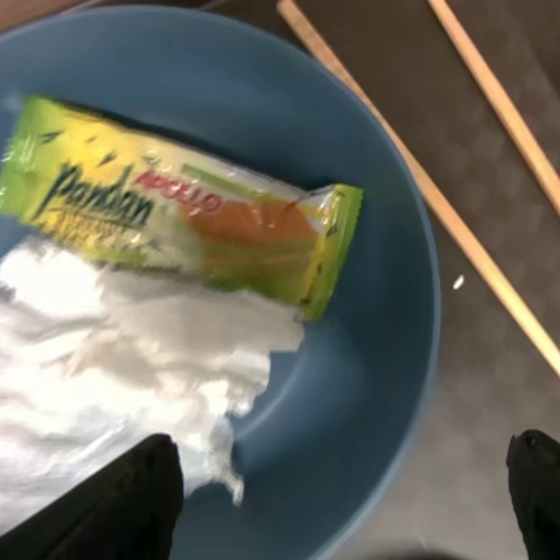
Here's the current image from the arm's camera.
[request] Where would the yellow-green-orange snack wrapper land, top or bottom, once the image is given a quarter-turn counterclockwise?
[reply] bottom
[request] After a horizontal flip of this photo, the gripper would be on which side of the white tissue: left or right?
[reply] left
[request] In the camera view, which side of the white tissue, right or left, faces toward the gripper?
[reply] right
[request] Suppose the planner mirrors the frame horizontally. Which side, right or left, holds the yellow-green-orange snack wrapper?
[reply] right
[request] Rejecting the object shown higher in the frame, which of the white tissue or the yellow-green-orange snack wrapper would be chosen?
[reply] the white tissue
